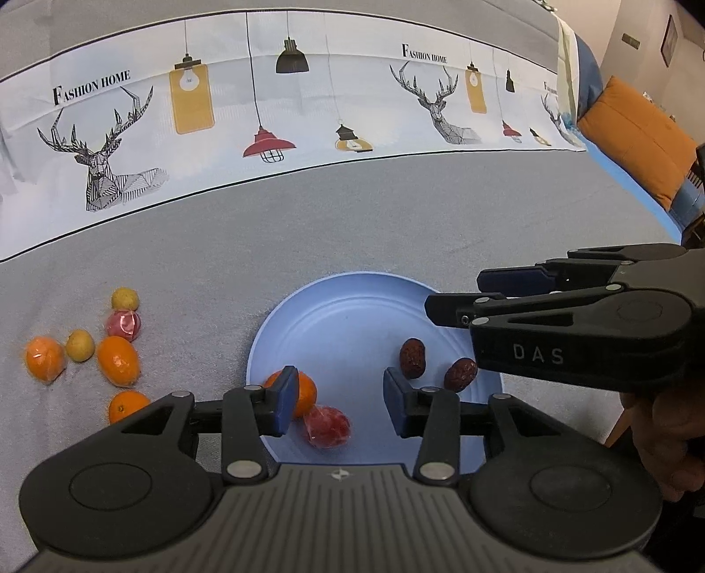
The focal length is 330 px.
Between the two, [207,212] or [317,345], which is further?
[207,212]

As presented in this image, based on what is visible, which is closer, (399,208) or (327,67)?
(399,208)

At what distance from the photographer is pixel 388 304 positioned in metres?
0.296

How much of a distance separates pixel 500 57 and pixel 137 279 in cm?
92.8

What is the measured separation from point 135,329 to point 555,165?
88.7cm

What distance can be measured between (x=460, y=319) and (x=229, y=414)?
0.127 meters

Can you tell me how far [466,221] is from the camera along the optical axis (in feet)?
1.351

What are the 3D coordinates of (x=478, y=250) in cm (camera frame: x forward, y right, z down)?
(37.7, 16.6, -5.3)

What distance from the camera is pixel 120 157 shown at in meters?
0.358

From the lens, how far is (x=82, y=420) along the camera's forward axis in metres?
0.185

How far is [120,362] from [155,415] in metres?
0.177

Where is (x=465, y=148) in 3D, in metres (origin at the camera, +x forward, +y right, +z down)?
(0.578, 0.244, -0.290)

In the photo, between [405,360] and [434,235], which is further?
[434,235]

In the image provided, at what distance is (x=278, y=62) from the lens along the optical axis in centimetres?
42.1

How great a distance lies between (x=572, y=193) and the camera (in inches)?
22.00

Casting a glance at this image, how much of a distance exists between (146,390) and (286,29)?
542mm

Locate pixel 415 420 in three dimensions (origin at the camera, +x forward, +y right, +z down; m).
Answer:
(0.099, 0.023, 0.041)

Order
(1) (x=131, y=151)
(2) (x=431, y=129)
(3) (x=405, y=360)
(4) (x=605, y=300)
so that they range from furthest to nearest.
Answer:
(2) (x=431, y=129) > (1) (x=131, y=151) > (3) (x=405, y=360) > (4) (x=605, y=300)

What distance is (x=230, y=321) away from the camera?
0.272m

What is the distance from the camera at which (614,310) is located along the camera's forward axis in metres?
0.085

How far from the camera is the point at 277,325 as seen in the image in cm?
25.5

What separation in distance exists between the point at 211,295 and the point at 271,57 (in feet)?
1.309

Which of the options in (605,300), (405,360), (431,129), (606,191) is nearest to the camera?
(605,300)
